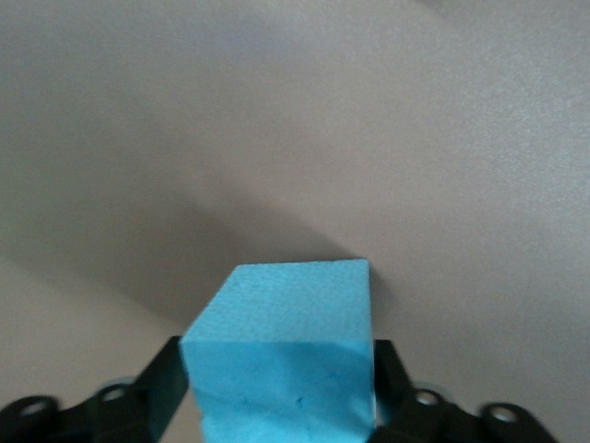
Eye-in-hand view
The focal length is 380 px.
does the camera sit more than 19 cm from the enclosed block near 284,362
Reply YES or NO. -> NO
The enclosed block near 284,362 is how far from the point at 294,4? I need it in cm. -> 12.2
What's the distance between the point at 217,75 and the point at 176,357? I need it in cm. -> 10.7
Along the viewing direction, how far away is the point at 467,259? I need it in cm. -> 15.3
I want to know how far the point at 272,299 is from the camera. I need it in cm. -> 13.7
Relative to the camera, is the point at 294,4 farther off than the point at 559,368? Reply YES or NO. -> NO
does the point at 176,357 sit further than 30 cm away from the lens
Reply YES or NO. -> NO
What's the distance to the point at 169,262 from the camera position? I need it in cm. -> 17.7
